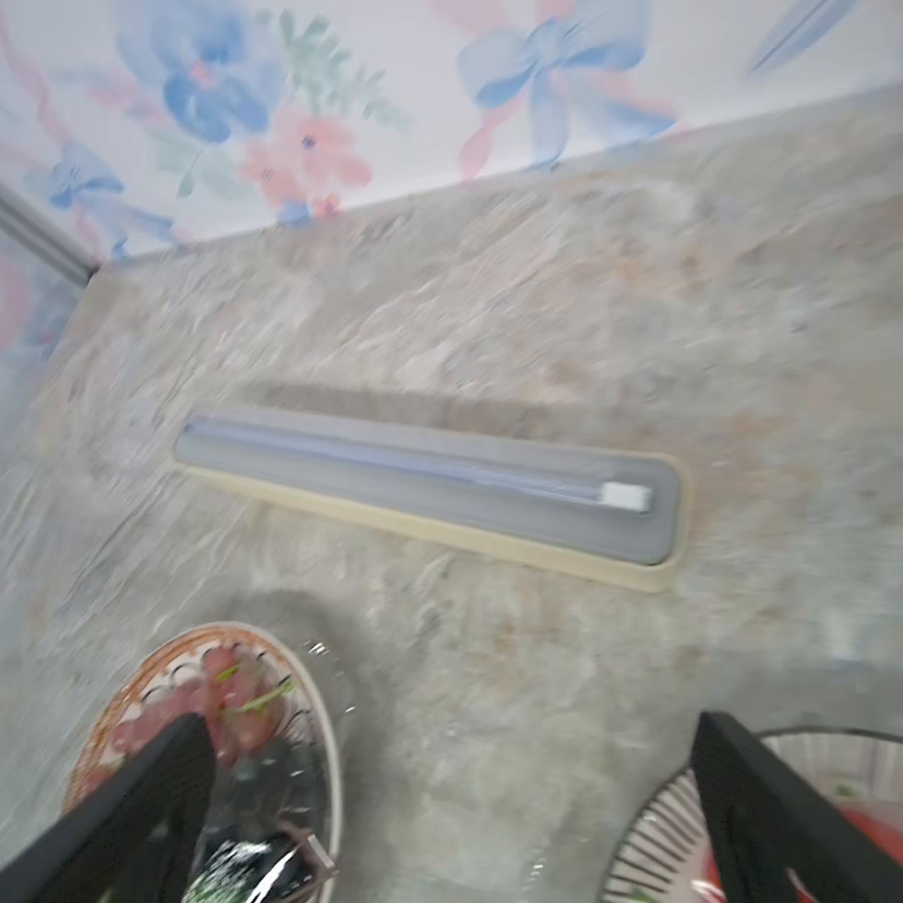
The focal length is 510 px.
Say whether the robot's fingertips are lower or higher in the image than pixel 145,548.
Lower.
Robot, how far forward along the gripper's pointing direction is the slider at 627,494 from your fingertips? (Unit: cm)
Roughly 15.2 centimetres.
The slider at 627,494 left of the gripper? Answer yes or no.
No.
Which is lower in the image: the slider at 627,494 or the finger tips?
The finger tips.
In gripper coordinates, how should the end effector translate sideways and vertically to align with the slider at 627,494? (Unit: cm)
Right by 7.9 centimetres; down by 4.1 centimetres.
